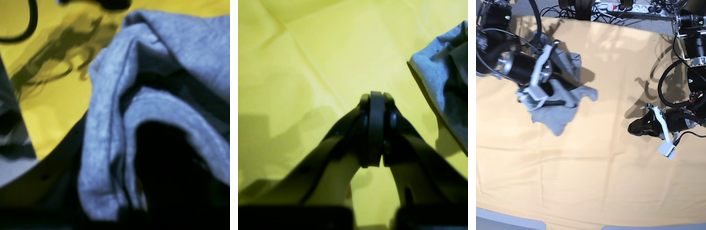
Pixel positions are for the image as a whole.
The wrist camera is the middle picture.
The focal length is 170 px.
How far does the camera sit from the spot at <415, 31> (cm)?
27.8 centimetres
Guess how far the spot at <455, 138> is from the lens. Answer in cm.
24.4 centimetres
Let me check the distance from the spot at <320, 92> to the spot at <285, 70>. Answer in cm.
4.0 centimetres
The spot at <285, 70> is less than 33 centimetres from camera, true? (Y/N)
Y
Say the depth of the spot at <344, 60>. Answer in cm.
21.7 centimetres
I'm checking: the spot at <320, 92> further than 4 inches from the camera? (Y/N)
Y
